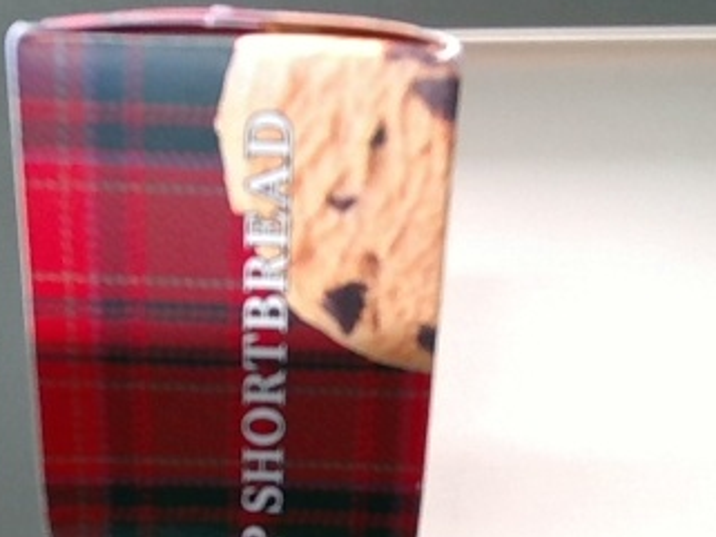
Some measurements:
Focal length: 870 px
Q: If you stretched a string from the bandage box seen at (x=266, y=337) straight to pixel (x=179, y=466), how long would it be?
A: I can't answer that: there isn't a bandage box in the photo.
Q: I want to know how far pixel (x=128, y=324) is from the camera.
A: 88 mm
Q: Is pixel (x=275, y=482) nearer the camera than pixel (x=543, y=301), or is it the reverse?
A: pixel (x=275, y=482)
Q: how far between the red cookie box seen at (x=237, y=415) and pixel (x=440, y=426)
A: 227 mm
